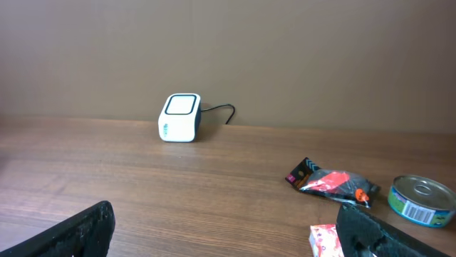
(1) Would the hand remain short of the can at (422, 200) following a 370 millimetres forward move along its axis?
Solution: No.
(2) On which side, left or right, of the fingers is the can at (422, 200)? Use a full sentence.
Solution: From the hand's current position, the can at (422, 200) is to the right.
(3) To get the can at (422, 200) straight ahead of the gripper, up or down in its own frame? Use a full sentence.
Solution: For pointing at the can at (422, 200), the required vertical shift in the tool frame is down.
